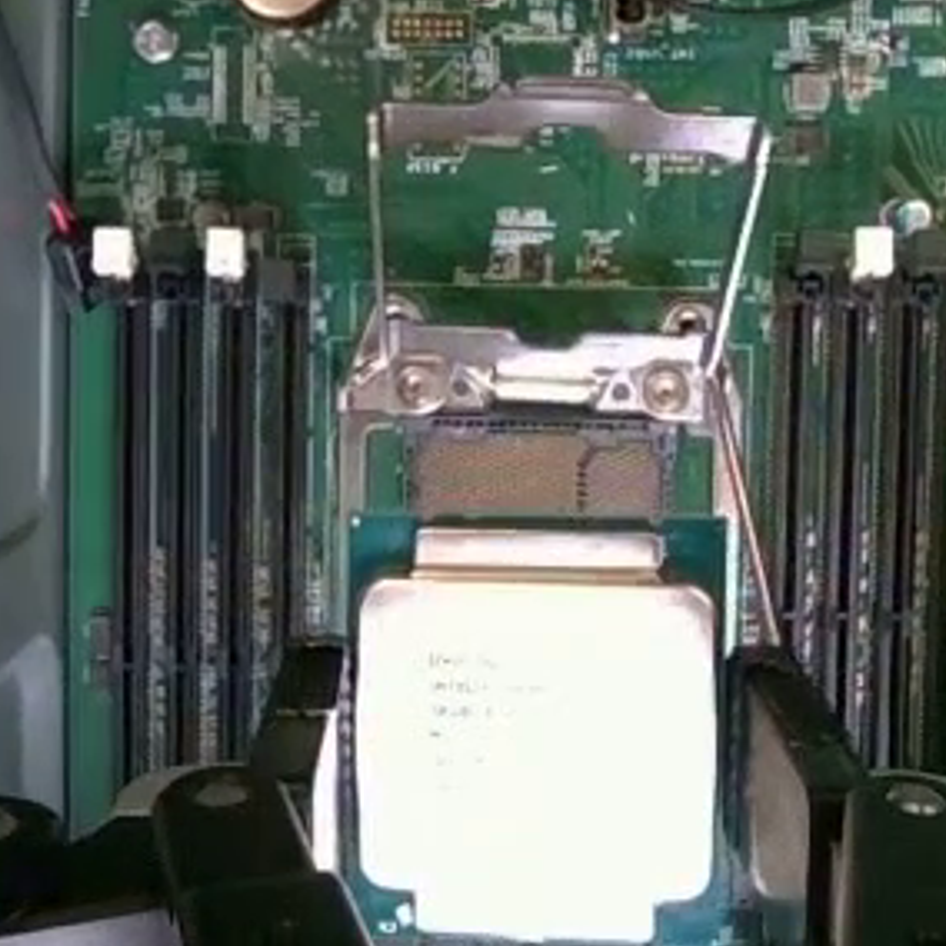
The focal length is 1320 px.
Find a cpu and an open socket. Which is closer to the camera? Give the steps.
Cpu: pixel (537, 741), depth ≈ 14.3 cm
Open socket: pixel (517, 461), depth ≈ 24.5 cm
Compare the depths: 14.3 < 24.5
Closer to the camera: cpu
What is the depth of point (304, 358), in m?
0.248
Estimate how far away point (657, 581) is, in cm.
14.9
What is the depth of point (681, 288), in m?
0.248
